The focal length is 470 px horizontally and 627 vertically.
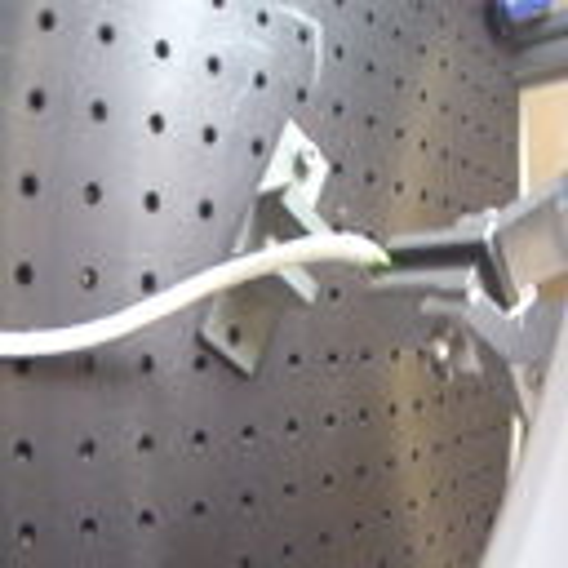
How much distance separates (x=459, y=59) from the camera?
30.9cm

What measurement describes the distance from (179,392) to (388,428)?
132 millimetres

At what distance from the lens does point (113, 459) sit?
0.565 feet

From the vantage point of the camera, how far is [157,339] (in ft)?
0.604

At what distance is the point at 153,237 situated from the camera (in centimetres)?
18.2

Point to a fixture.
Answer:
(272, 246)

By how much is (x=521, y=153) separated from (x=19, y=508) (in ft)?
1.365

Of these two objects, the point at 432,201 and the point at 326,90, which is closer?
the point at 326,90

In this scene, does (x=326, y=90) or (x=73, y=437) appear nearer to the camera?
(x=73, y=437)

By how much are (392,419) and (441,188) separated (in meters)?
0.118

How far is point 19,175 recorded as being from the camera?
0.491 feet

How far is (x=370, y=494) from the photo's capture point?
0.848 feet

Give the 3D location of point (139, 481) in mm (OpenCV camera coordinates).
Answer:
(-61, 60, 179)

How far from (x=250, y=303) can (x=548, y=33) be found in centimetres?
32.0

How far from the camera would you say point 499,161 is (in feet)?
1.127

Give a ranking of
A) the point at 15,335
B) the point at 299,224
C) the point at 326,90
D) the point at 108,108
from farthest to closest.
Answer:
the point at 326,90 → the point at 299,224 → the point at 108,108 → the point at 15,335

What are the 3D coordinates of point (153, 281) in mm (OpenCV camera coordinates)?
(-56, -2, 190)

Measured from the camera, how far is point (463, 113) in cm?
31.2
